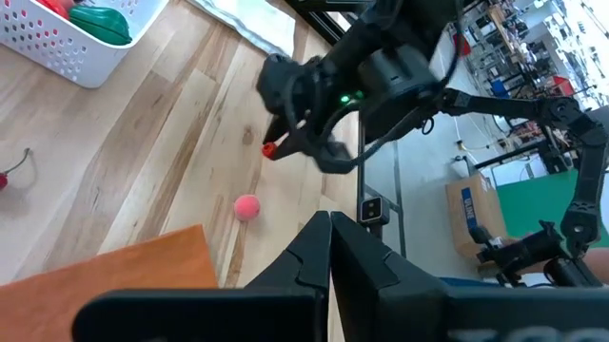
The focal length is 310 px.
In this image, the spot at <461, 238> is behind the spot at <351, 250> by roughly 2.8 meters.
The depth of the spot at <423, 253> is 2.5 meters.
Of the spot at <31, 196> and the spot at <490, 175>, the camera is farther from the spot at <490, 175>.
